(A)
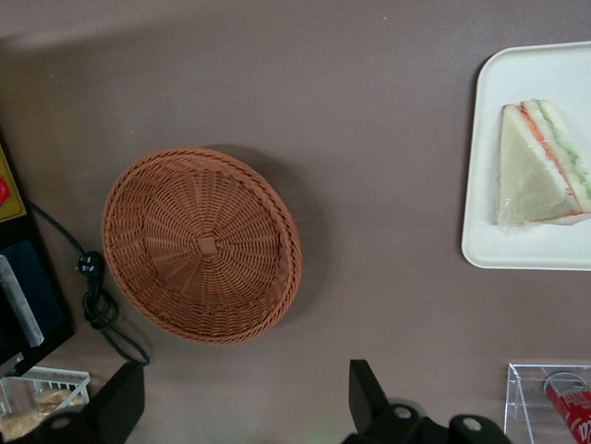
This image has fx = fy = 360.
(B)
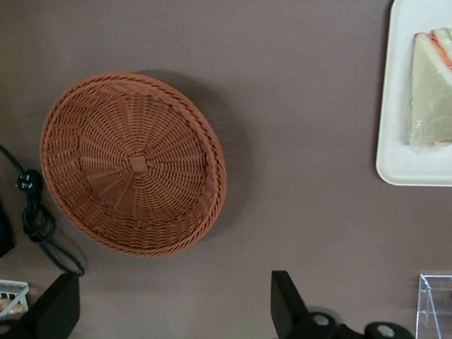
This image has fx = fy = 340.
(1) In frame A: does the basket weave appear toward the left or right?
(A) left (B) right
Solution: A
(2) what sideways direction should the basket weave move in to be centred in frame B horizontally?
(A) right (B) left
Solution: A
